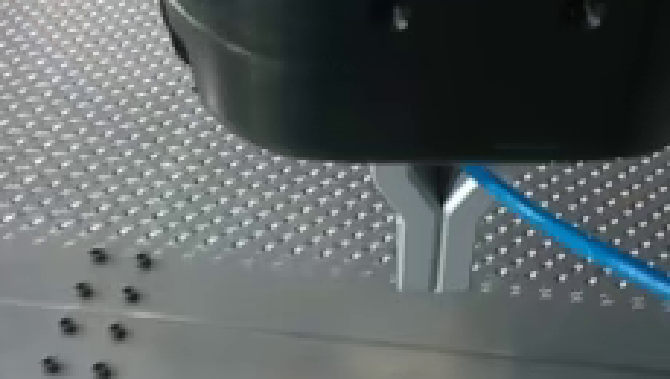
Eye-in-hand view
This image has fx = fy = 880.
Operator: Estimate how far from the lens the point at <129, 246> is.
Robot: 59.8 centimeters
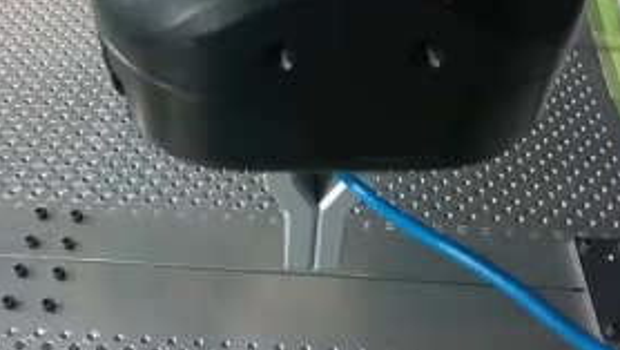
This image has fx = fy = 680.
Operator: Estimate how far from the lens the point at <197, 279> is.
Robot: 52.7 centimeters
